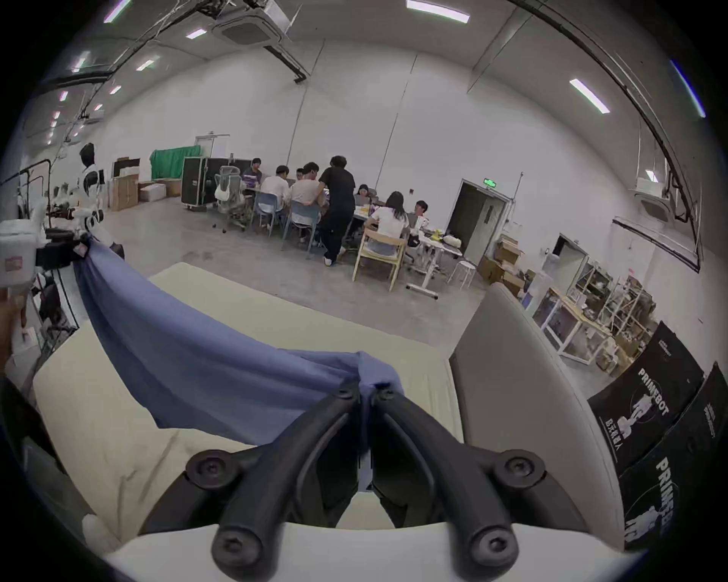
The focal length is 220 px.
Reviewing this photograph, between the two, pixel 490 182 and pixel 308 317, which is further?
pixel 490 182

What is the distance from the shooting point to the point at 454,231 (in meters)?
6.03

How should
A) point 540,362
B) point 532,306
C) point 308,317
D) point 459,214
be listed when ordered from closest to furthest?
point 540,362 < point 308,317 < point 532,306 < point 459,214

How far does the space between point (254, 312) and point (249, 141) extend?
21.037ft

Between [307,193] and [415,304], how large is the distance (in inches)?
80.93

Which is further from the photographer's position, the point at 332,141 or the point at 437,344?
the point at 332,141

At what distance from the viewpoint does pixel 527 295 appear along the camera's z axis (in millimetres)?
3589

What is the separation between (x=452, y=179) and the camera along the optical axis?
15.440 feet

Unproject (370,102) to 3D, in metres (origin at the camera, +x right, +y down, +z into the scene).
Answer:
(0.170, -4.731, 4.044)

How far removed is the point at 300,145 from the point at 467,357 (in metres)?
6.07

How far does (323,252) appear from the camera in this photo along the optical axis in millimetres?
3436

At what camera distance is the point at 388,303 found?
2.54 m

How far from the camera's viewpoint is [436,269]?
430.2cm

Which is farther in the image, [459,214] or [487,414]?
[459,214]

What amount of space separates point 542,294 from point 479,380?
3991 millimetres

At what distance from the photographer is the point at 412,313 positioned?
2.49 metres

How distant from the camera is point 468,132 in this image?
4.06 metres

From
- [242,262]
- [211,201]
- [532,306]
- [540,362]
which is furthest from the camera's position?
[211,201]

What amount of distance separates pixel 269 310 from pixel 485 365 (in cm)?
110.7

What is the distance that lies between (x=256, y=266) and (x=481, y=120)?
6088 mm

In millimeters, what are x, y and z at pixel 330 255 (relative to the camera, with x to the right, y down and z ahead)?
(-476, -501, 2994)

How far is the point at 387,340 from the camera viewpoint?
1.17m

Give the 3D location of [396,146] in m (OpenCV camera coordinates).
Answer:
(0.797, -3.592, 4.538)
